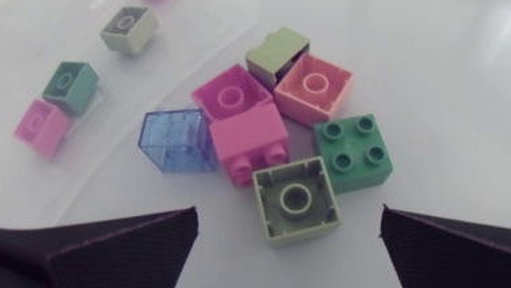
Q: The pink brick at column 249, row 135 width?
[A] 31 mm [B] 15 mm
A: A
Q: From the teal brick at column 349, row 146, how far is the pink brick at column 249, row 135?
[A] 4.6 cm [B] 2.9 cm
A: A
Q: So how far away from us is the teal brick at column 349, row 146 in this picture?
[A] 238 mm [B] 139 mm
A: B
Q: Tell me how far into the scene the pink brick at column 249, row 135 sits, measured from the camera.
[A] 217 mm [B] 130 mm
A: B
